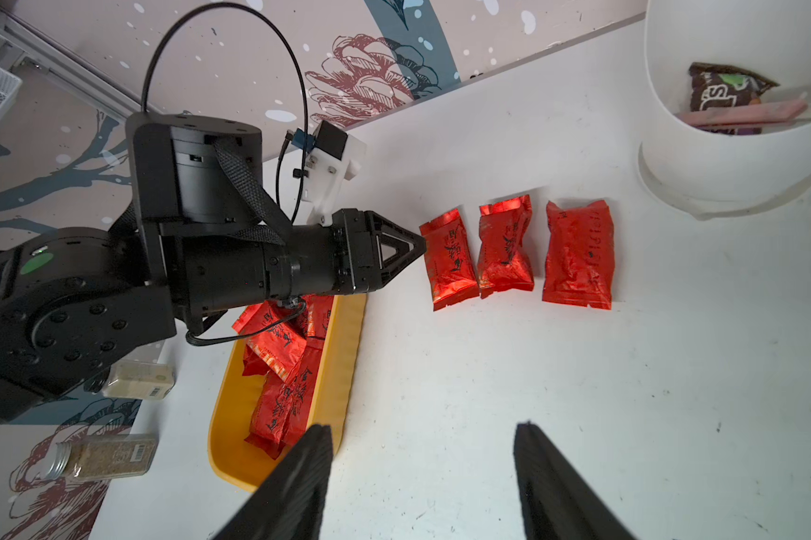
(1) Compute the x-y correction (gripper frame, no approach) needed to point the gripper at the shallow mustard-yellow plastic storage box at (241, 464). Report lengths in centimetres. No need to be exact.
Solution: To aim the arm at the shallow mustard-yellow plastic storage box, jog it 20 cm to the left and 26 cm down.
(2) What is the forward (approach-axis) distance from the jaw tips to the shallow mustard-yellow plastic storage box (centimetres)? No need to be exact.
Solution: Along the gripper's pointing direction, the shallow mustard-yellow plastic storage box lies ahead of the fingertips by 15 cm.
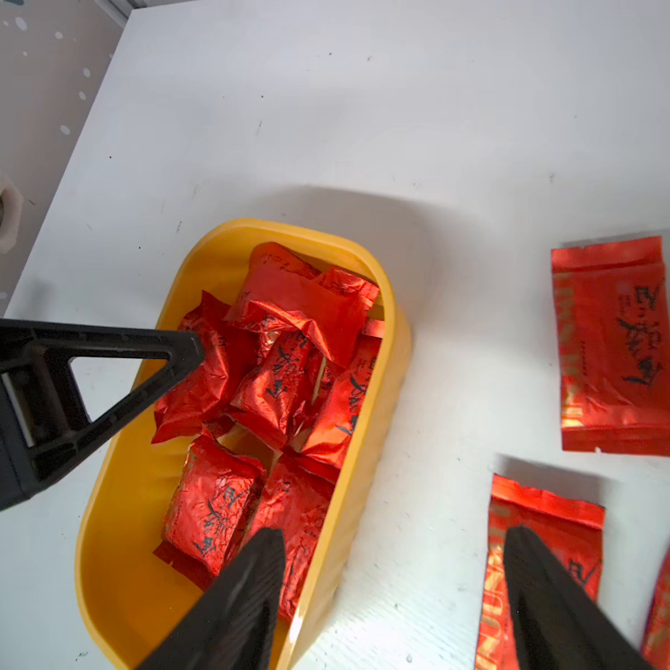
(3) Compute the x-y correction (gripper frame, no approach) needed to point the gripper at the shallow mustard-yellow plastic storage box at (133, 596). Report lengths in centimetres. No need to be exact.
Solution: To aim the arm at the shallow mustard-yellow plastic storage box, jog it 16 cm to the left and 15 cm down.
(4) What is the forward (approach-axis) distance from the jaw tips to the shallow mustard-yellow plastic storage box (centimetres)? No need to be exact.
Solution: Along the gripper's pointing direction, the shallow mustard-yellow plastic storage box lies ahead of the fingertips by 8 cm.
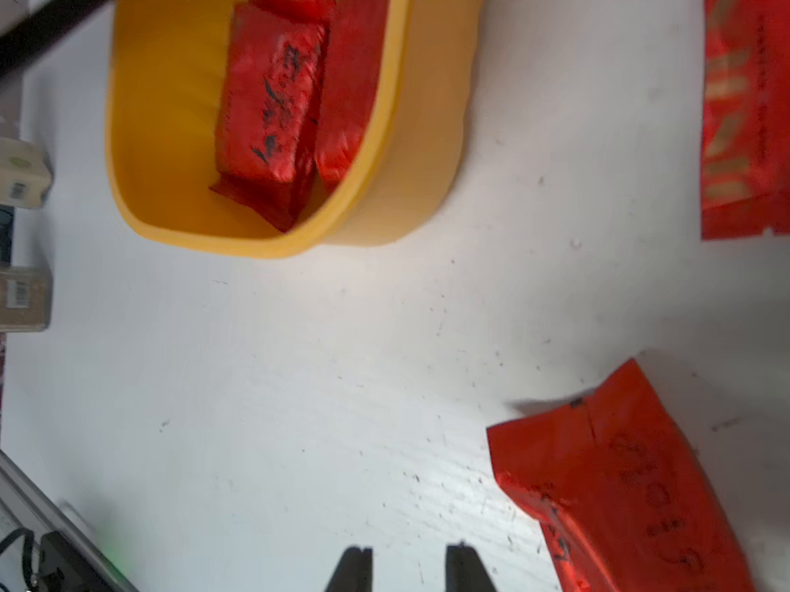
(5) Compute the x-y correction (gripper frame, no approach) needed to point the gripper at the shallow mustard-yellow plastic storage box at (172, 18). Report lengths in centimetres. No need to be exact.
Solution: To aim the arm at the shallow mustard-yellow plastic storage box, jog it 11 cm to the left and 11 cm up.
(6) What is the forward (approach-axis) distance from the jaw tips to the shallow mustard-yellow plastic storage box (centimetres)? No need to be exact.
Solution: Along the gripper's pointing direction, the shallow mustard-yellow plastic storage box lies ahead of the fingertips by 18 cm.
